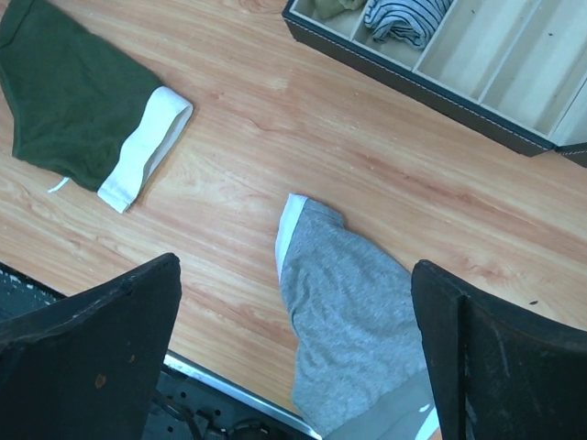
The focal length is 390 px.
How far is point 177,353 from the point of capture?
1.360 ft

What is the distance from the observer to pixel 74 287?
0.440 metres

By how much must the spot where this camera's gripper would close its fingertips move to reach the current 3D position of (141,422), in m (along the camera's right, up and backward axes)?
(-0.044, -0.041, 0.035)

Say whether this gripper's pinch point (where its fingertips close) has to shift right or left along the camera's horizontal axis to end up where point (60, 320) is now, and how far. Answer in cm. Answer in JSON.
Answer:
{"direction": "left", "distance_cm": 5.3}

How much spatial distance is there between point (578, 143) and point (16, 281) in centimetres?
56.3

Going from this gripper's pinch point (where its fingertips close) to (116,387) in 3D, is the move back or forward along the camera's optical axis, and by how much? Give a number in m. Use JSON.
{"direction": "back", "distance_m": 0.049}

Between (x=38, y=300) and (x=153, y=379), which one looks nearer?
(x=153, y=379)

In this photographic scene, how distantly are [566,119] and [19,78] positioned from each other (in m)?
0.530

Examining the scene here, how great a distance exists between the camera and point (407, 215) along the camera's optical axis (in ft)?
1.186

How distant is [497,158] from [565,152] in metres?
0.065

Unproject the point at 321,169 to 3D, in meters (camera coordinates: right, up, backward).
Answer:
(0.028, 0.049, -0.379)

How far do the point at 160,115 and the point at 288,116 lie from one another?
126 millimetres

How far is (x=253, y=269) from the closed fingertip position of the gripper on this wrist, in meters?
0.251

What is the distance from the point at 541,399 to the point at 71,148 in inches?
18.04

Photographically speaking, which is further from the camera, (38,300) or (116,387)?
(38,300)

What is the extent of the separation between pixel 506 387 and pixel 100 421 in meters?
0.089

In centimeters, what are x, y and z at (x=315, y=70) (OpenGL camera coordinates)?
(2.2, 14.5, -37.8)

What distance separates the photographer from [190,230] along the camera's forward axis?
1.342 ft

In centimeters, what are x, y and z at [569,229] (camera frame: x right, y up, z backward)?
(24.2, -0.8, -33.2)

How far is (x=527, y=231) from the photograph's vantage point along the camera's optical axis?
33.9 cm

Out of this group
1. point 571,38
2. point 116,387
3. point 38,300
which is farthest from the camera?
point 38,300

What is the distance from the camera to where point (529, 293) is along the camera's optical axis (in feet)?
1.115

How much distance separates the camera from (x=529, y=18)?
318 mm

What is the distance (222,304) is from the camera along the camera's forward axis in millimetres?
403

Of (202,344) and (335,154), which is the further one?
(202,344)

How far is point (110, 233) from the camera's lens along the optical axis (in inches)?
16.90

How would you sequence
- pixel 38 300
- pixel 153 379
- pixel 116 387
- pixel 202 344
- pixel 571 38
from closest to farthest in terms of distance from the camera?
1. pixel 116 387
2. pixel 153 379
3. pixel 571 38
4. pixel 202 344
5. pixel 38 300
